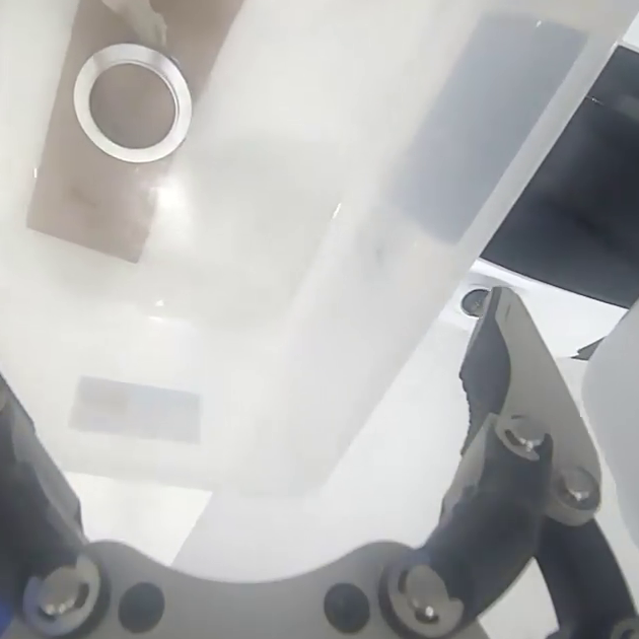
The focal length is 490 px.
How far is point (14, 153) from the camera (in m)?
0.233
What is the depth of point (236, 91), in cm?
22.2
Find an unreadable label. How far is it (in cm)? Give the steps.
Pixel: (137, 408)
Opposite edges: (133, 437), (139, 384)
Span in the image = √((139 - 133)² + (437 - 384)²) = 53 px
True span ≈ 2.6 cm
Distance = focal length · true span / span in the image = 490 · 2.6 / 53 = 24.0 cm
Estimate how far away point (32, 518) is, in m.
0.070
